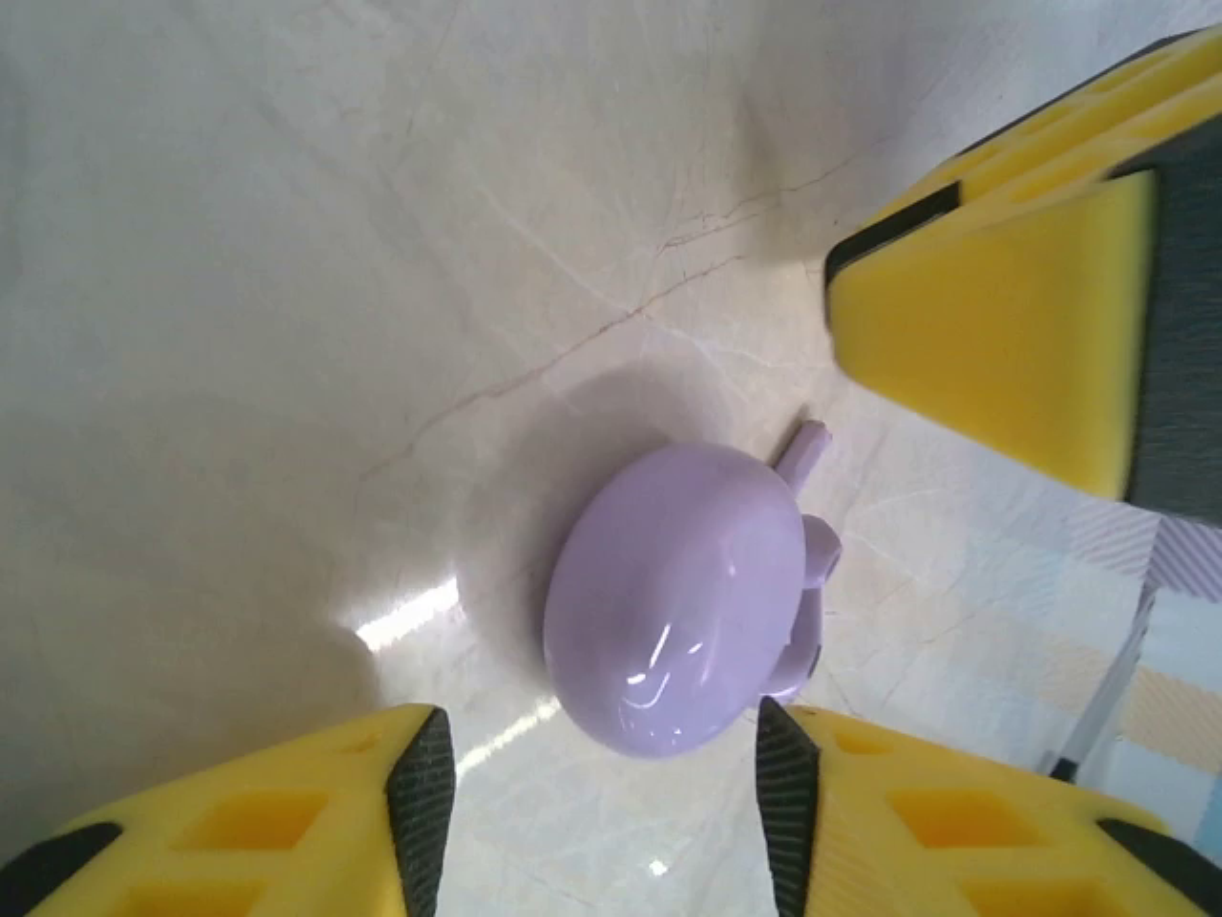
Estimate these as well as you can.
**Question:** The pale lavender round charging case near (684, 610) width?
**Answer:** about 43 millimeters

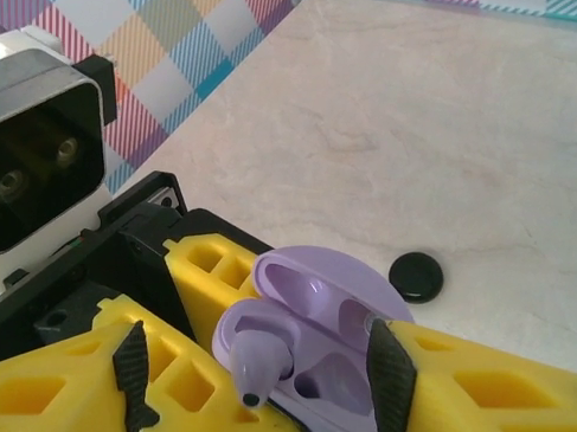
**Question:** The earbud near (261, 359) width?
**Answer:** about 15 millimeters

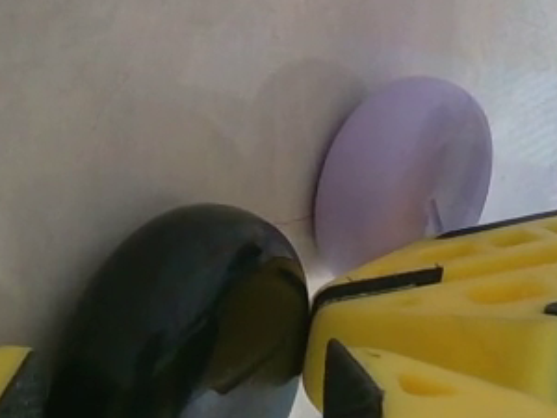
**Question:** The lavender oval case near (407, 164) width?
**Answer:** about 30 millimeters

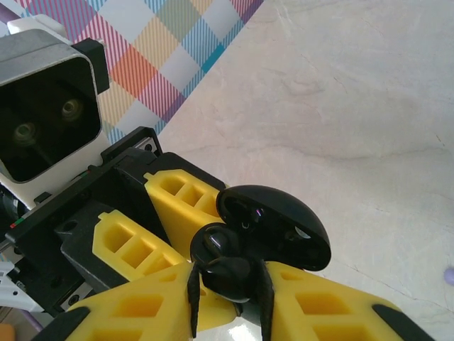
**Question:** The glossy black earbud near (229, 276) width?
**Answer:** about 17 millimeters

